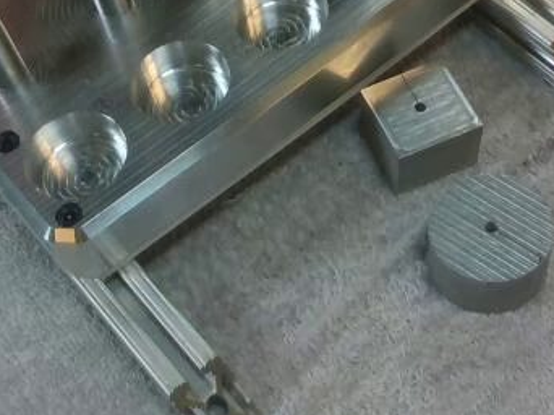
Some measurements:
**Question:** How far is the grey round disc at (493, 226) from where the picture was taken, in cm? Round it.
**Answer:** ~39 centimetres

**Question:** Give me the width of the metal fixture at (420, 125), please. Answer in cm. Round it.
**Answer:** ~5 centimetres

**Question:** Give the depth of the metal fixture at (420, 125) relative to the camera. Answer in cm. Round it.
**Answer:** ~41 centimetres

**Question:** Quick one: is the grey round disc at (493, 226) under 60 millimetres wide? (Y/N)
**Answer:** Y

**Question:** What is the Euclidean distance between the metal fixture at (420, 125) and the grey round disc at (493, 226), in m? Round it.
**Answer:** ~0.06 metres

